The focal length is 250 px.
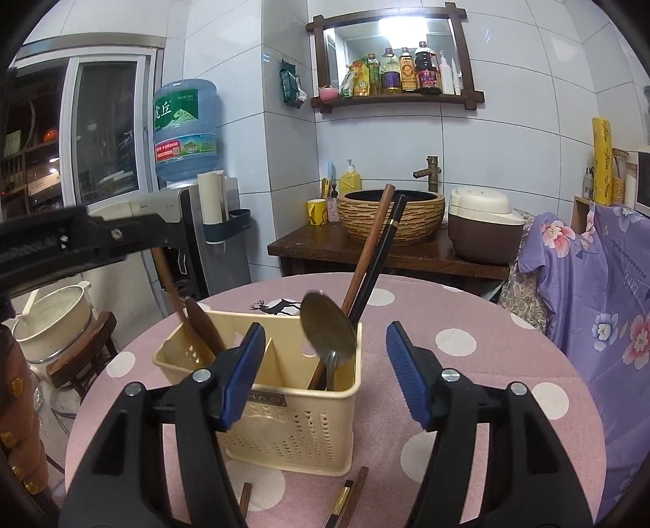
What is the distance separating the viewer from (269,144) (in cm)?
81.2

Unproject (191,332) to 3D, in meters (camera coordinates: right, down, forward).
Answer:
(-0.110, 0.058, 0.179)

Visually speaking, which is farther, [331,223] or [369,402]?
[331,223]

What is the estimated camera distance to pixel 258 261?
1009 mm

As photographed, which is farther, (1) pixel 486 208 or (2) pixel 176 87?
(2) pixel 176 87

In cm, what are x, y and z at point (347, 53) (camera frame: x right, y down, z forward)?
(10.6, -100.6, 88.1)

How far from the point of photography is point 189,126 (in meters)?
0.669

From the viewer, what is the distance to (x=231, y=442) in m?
0.174

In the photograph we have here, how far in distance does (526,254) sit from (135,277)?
54.27 inches

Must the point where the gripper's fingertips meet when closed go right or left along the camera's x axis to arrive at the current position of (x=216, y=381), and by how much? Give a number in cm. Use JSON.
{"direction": "left", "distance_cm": 3.8}

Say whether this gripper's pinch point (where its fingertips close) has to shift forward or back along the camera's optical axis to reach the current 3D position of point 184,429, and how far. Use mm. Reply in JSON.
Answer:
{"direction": "back", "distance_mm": 80}

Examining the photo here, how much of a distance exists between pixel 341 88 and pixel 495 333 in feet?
3.464

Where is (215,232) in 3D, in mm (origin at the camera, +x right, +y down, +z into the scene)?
(-355, -97, 747)

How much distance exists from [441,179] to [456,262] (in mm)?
514

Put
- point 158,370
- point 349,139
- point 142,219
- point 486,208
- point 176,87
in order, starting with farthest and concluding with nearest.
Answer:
point 349,139 > point 176,87 > point 486,208 > point 158,370 > point 142,219

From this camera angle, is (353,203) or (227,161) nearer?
(353,203)

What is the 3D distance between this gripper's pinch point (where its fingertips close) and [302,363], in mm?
83

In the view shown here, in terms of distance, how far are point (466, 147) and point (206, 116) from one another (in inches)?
40.91

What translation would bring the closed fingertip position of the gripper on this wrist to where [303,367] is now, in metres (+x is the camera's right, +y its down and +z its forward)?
(-0.019, 0.051, 0.066)

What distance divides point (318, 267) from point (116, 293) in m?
0.830

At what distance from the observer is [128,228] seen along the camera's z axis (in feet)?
0.293

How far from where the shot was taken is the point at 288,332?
188mm

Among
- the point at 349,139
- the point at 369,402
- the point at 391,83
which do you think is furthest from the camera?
the point at 349,139

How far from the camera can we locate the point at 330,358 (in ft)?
0.487

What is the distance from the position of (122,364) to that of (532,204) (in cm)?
144.6

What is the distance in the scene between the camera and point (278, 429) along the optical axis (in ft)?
0.464

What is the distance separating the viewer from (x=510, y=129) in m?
0.731
